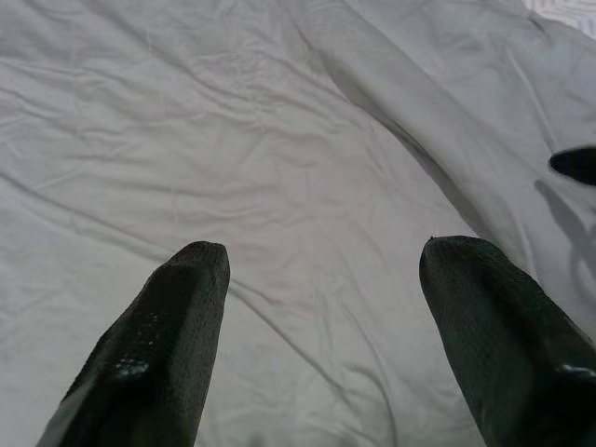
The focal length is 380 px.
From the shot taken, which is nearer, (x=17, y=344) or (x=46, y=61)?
(x=17, y=344)

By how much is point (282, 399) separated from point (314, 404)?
2.4cm

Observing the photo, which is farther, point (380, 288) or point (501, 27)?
point (501, 27)

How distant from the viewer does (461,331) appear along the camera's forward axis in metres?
0.078

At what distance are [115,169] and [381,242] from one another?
0.933 ft

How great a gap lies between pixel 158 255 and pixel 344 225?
17.0 centimetres

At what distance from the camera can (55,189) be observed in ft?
1.282

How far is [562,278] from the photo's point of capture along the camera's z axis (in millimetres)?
273

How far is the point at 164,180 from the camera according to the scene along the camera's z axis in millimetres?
385

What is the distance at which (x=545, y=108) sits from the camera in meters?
0.376

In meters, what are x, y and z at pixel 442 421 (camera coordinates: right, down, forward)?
(0.096, 0.135, 0.253)

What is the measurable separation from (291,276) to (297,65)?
0.261 metres

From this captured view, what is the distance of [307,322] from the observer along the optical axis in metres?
0.294

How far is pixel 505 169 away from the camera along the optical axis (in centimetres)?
29.9

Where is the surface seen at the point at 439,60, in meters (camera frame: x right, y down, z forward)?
(0.143, -0.167, 0.388)

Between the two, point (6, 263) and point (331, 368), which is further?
point (6, 263)

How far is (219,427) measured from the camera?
27.8 centimetres

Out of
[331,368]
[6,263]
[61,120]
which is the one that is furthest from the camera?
[61,120]

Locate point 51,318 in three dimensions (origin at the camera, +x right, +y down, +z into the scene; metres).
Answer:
(-0.215, 0.083, 0.324)

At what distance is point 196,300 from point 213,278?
15 mm

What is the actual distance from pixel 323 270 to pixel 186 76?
30.2 centimetres

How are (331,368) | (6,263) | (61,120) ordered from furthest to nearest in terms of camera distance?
(61,120) > (6,263) > (331,368)

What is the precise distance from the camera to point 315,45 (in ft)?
1.476
